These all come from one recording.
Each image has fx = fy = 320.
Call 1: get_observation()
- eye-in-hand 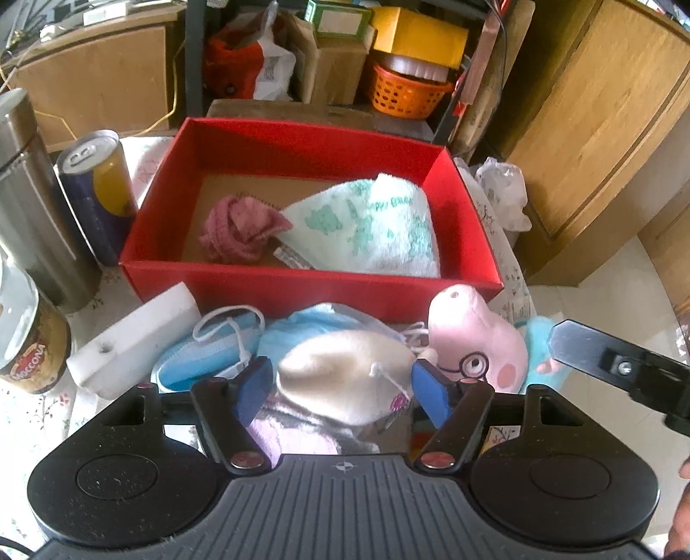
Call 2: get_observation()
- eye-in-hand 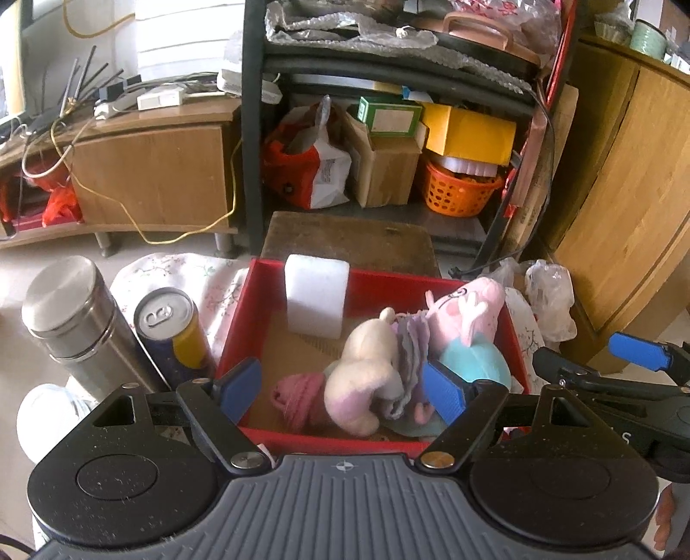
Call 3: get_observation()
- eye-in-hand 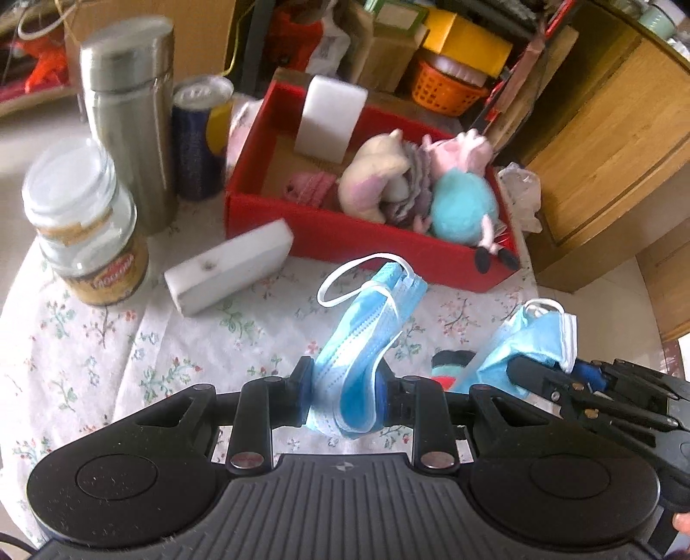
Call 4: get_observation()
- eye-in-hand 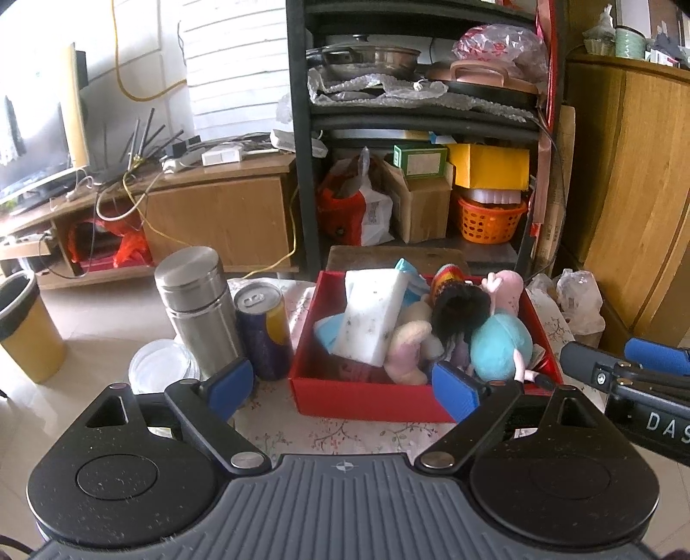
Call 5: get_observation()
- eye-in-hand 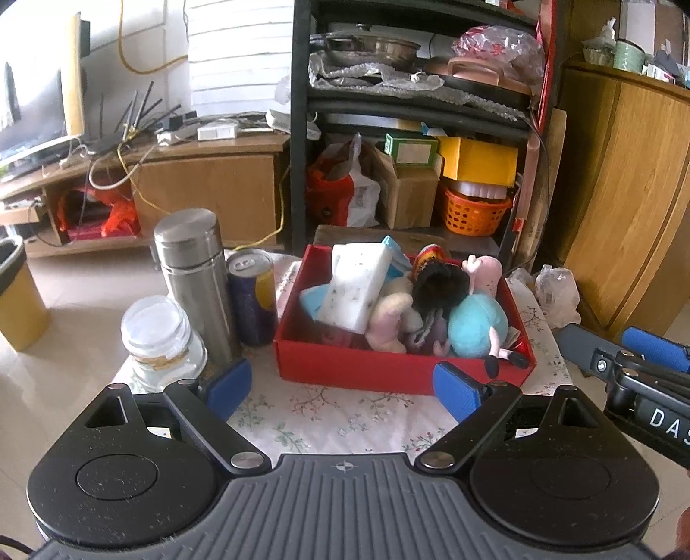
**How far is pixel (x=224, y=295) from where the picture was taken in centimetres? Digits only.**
32.0

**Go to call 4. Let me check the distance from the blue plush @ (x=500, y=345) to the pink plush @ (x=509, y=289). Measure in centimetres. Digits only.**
10.0

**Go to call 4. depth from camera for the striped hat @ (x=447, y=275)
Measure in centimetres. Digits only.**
35.1

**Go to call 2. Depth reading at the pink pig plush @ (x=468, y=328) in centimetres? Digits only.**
26.4

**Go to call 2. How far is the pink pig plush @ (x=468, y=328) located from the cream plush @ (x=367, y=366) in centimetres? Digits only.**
9.9

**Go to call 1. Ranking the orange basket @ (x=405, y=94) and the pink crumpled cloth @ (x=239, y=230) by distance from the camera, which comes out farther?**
orange basket

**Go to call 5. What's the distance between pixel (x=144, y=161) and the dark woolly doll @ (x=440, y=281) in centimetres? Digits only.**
77.5

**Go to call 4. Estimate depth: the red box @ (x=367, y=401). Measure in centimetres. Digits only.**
31.0

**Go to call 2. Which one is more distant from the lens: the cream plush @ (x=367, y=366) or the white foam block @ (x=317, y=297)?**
white foam block

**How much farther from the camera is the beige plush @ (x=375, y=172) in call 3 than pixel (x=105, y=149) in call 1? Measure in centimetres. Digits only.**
8.4

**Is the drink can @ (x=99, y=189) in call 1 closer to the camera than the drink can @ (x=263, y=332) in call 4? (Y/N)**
Y

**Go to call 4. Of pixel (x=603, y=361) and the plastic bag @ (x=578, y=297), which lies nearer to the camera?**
pixel (x=603, y=361)

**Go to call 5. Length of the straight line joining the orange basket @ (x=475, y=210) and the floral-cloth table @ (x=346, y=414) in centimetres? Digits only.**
73.0

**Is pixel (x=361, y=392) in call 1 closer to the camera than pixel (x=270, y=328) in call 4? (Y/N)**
Y

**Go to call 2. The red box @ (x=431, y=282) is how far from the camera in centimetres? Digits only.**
35.1

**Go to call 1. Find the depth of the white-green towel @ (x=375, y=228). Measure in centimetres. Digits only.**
26.8

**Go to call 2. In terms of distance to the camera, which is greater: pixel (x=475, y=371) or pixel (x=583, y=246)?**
pixel (x=583, y=246)

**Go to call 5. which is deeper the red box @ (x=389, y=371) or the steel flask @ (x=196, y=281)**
red box

